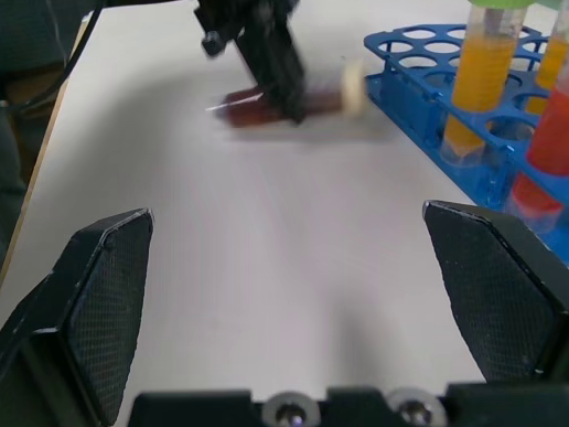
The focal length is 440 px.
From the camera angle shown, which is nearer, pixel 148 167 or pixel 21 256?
pixel 21 256

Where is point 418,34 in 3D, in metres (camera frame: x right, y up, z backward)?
(0.139, 0.187, -0.465)

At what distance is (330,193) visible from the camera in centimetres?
29.0

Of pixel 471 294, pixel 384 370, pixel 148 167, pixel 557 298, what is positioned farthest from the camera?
pixel 148 167

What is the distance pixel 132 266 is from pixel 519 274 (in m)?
0.069

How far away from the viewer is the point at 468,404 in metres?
0.052

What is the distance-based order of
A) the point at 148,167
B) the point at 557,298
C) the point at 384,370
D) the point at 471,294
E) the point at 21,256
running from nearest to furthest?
the point at 557,298 → the point at 471,294 → the point at 384,370 → the point at 21,256 → the point at 148,167

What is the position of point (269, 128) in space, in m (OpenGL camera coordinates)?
(-0.012, 0.068, -0.351)

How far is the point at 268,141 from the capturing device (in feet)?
1.106

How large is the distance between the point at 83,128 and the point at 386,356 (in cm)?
31.4

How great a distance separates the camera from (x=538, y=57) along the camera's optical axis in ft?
1.060

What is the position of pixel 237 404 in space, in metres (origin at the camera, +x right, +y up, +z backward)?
(-0.006, -0.023, -0.052)

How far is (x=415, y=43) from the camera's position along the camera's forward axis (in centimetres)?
34.9

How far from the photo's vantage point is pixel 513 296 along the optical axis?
0.073 meters

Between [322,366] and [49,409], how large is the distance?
0.150 m

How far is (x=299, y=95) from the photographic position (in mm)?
321

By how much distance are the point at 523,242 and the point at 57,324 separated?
7.5cm

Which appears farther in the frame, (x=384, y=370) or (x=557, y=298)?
(x=384, y=370)

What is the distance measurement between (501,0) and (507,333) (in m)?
0.212

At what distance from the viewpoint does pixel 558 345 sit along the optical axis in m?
0.065

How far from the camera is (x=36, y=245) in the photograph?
0.870ft

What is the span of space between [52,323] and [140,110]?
0.361 meters

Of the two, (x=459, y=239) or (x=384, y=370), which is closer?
(x=459, y=239)
